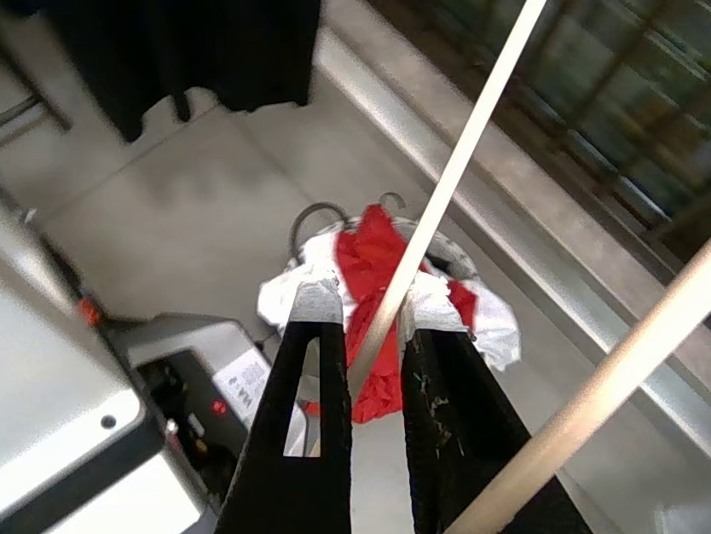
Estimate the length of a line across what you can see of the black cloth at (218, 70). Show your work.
Physical span ≈ 33.0 cm
Edge pixels: (78, 70), (310, 70)
Apparent span = 310 - 78 = 232 px
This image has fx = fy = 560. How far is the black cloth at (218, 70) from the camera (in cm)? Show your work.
Depth = focal length · physical span / apparent span = 560 · 33.0 / 232 = 79.7 cm
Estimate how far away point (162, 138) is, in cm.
147.2
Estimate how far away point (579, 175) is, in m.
1.08
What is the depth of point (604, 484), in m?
1.22
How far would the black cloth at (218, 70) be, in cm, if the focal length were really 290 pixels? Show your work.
Depth = focal length · physical span / apparent span = 290 · 33.0 / 232 = 41.2 cm
